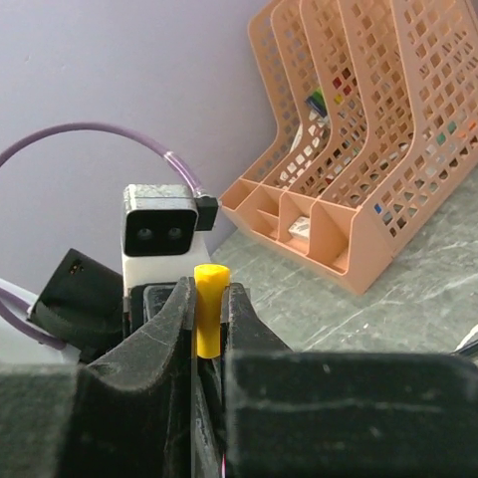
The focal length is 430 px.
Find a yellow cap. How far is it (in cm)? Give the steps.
Location: (209, 273)
Opposite edges: (212, 264), (212, 358)
Span in pixels = 358 - 264 = 94 px
Physical span ≈ 3.1 cm
Distance = focal length × physical span / span in pixels = 430 × 3.1 / 94 = 14.2 cm
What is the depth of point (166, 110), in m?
0.758
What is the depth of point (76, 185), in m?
0.738
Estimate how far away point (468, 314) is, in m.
0.419
